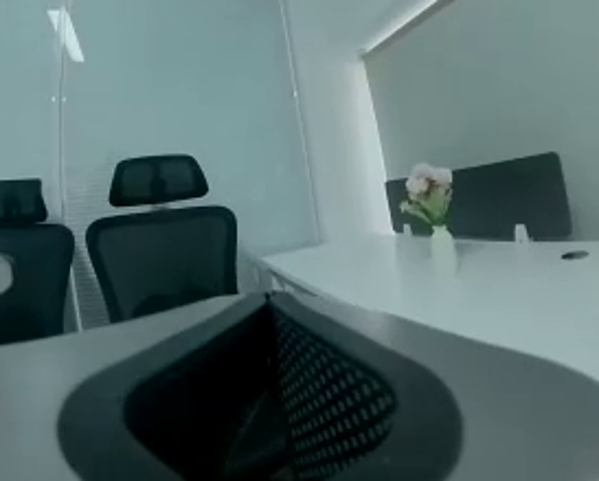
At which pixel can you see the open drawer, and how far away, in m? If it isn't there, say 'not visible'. not visible
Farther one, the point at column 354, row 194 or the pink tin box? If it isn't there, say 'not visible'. not visible
What depth does the camera see the point at column 75, row 42 at? 1.115 meters
What's the camera depth reading for the point at column 9, row 12? 0.956 meters
Find the vase. Give the pixel, then the depth in m. If it isn't there, say 'not visible'. column 442, row 253, 0.837 meters
